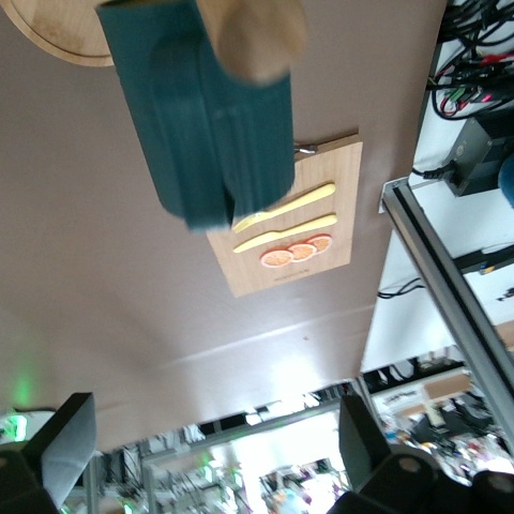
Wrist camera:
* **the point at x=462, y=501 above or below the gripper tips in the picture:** below
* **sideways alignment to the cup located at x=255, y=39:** 0.5 inches to the right
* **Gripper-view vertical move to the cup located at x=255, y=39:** up
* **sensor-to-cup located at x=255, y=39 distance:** 4.1 inches
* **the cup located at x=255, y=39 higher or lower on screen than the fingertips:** higher
